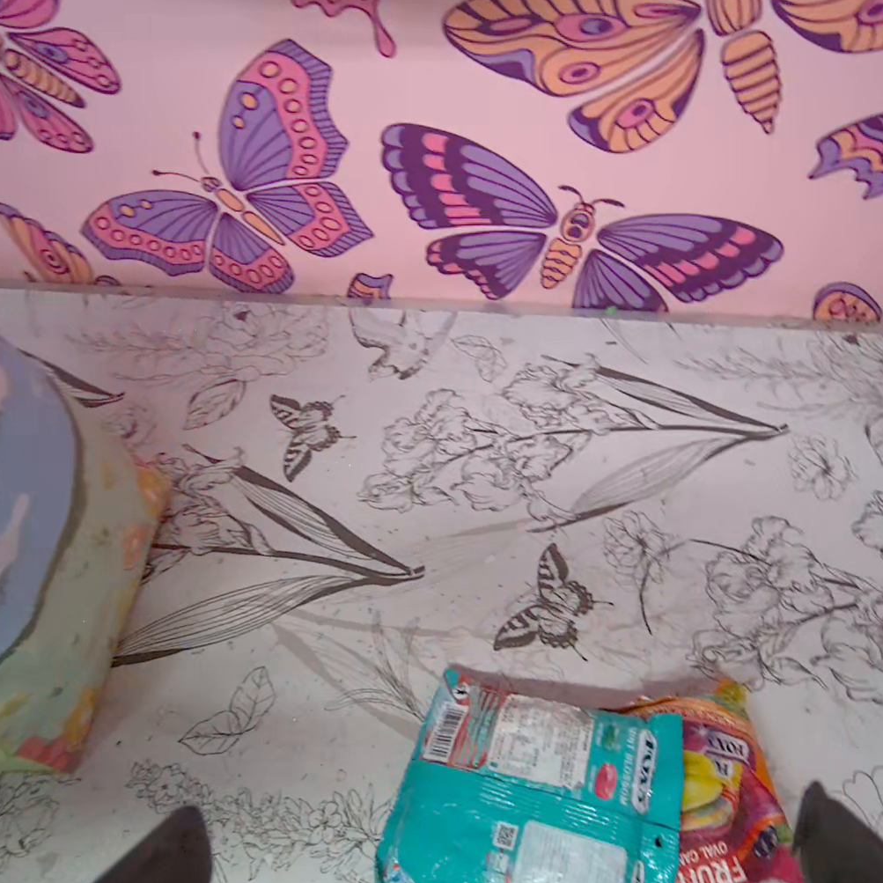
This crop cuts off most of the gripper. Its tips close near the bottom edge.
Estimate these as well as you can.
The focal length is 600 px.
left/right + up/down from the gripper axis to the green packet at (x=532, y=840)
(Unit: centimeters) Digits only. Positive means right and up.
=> 2.0, -21.9
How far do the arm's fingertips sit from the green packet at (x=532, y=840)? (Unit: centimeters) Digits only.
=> 26.8
